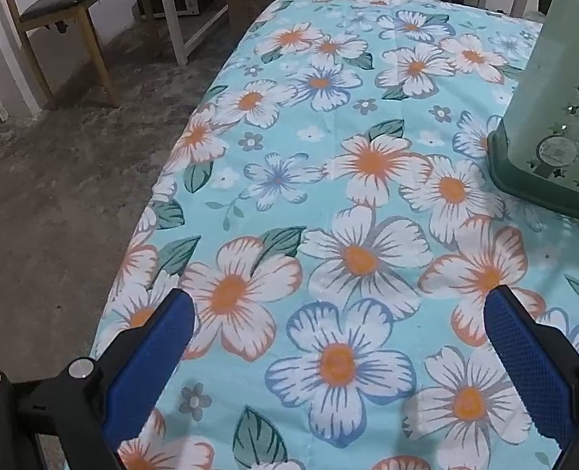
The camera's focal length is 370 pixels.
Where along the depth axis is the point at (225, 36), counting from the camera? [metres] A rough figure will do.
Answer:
Somewhere near 1.33 m.
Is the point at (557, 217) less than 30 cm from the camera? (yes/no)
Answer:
yes
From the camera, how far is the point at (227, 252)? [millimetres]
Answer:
Roughly 201 mm.
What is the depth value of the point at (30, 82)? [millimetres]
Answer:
1070 mm.
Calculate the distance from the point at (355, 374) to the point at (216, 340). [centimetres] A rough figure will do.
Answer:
About 7 cm.
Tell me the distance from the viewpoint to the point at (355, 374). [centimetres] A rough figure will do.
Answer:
That's 16 cm.
